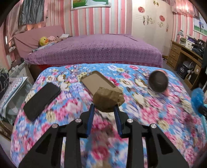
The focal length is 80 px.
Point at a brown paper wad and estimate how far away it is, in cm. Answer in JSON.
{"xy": [108, 100], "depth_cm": 11.9}
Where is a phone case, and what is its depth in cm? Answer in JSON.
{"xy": [98, 81], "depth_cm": 26.8}
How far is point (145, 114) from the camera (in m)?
0.18
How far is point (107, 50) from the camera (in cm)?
79.8
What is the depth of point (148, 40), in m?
1.83
